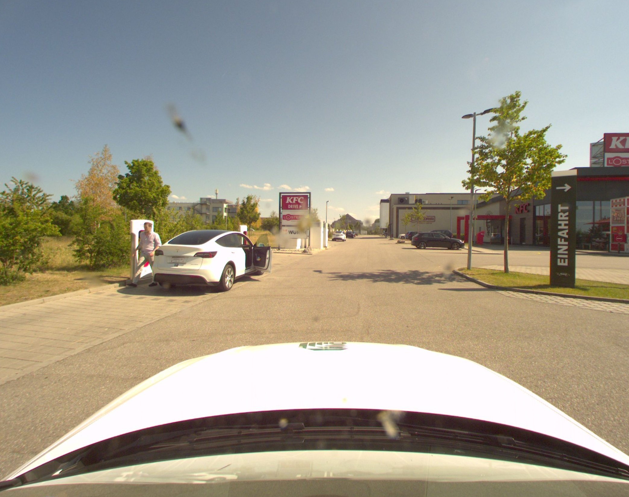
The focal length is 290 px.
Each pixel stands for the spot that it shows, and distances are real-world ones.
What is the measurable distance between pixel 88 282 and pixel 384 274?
8.95m

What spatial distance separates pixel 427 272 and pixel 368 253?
9.47 meters

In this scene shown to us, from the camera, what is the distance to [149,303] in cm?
655

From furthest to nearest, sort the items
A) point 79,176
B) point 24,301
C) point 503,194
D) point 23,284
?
point 79,176, point 503,194, point 23,284, point 24,301

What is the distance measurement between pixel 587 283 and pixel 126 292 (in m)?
12.5

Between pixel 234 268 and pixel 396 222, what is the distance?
5500cm

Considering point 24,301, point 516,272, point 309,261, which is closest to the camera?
point 24,301

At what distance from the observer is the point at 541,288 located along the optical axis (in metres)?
7.40

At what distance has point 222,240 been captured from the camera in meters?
8.01

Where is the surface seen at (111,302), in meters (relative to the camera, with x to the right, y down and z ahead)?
(-4.40, 1.15, 6.50)

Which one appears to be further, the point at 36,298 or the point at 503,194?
the point at 503,194

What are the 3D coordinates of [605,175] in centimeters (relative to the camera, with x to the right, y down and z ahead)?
(2384, -591, 2320)

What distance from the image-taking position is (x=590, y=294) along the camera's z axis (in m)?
6.85

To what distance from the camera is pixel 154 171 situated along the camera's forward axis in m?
17.6

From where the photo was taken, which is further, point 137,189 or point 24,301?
point 137,189

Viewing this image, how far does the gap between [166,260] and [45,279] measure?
3.94 metres

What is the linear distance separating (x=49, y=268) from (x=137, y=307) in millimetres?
6221

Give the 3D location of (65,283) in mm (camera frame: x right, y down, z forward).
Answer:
(-6493, 896, 7781)

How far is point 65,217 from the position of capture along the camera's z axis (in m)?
31.2

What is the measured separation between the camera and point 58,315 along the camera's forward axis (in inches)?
217

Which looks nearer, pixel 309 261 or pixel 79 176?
pixel 309 261

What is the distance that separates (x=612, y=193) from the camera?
23.5m

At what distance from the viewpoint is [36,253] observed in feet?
25.8
